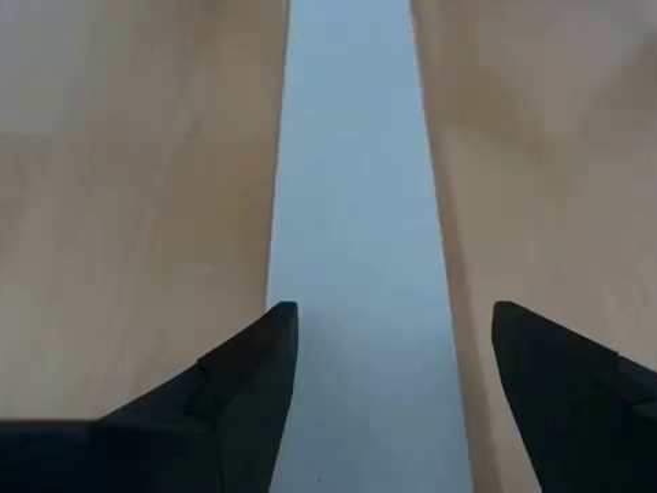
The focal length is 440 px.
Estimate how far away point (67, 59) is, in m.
0.14
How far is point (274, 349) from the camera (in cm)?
8.3
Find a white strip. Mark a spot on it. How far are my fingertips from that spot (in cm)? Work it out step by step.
Where the fingertips would meet: pixel (392, 328), depth ~ 11.0 cm
White strip: pixel (377, 436), depth ~ 10.7 cm
Forward = object depth - fingertip depth = 10.7 - 11.0 = -0.3 cm
Right of the fingertips ~ -0.4 cm
Down from the fingertips ~ 2.6 cm
Straight-line distance = sqrt(forward**2 + right**2 + down**2) = sqrt((-0.3)**2 + (-0.4)**2 + 2.6**2) = 2.6 cm
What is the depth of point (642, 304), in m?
0.14
